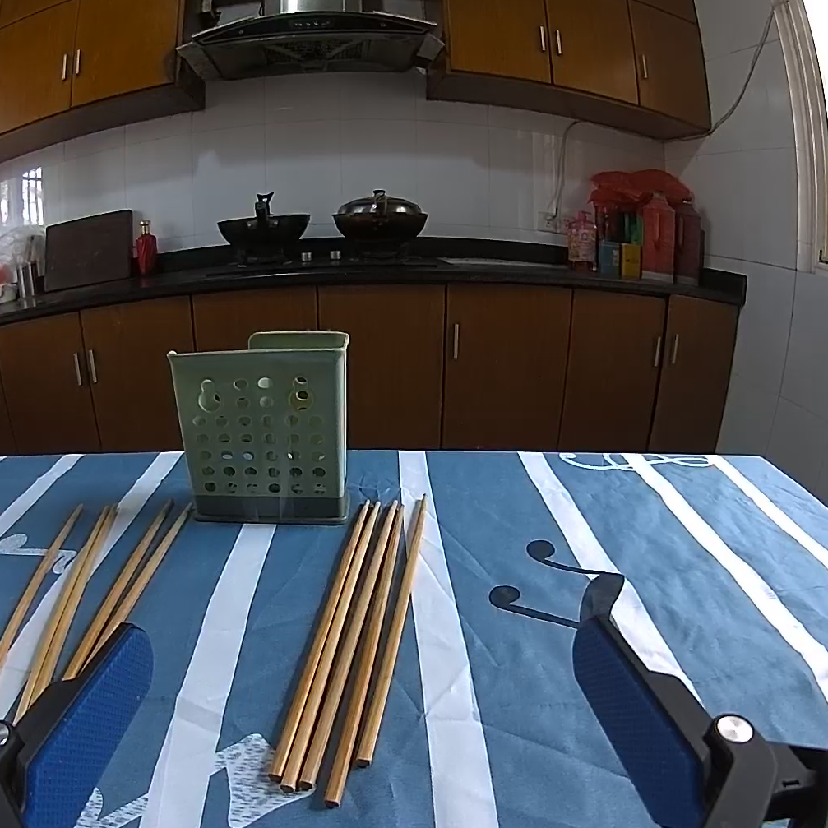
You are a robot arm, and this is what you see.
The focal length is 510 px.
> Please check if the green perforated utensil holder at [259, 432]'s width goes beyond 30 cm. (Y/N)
N.
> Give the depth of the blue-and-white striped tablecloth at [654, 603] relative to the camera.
About 30.3 cm.
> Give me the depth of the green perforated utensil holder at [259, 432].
About 37.3 cm.
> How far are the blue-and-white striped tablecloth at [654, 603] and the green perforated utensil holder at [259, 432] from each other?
About 31.1 cm.
